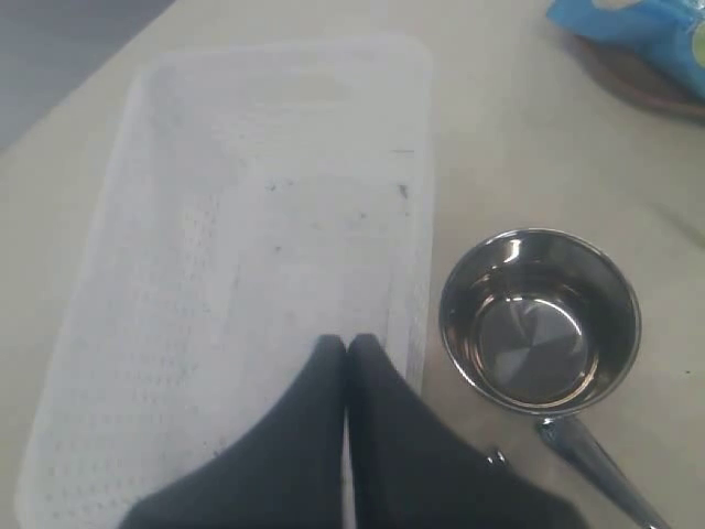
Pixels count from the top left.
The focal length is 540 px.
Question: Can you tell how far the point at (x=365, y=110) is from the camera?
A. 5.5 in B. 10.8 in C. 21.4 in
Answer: B

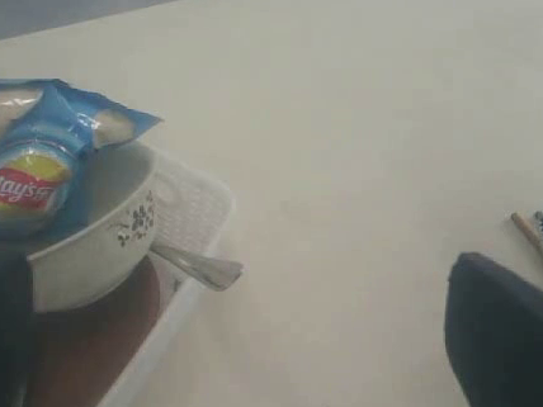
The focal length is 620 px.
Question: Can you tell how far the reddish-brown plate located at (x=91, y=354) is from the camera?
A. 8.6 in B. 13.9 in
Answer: B

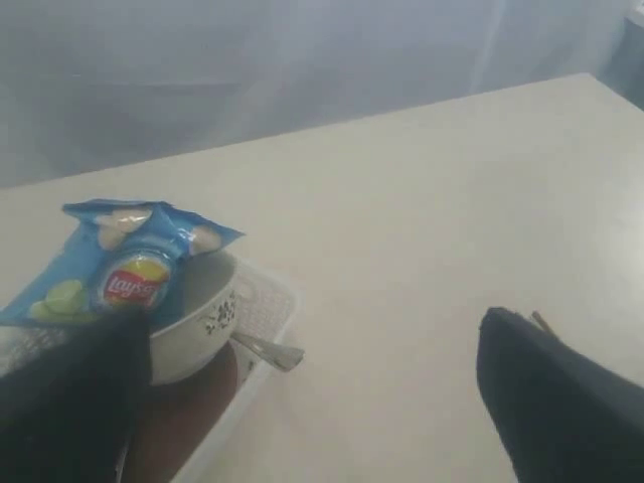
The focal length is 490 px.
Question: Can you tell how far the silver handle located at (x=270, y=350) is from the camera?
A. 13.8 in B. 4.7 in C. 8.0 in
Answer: A

